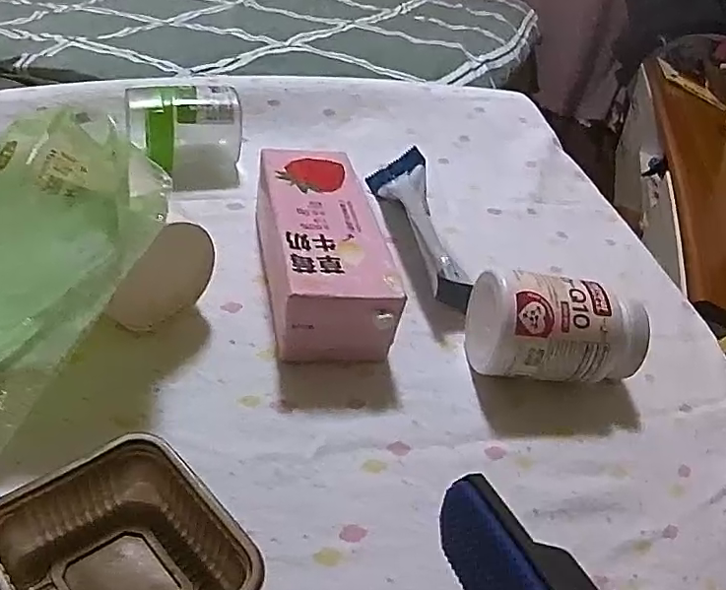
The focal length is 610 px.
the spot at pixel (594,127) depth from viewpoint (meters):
2.8
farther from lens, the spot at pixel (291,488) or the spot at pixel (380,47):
spot at pixel (380,47)
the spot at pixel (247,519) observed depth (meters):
0.2
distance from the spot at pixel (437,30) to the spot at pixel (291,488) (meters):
1.5
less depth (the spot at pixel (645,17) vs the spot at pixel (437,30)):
spot at pixel (437,30)
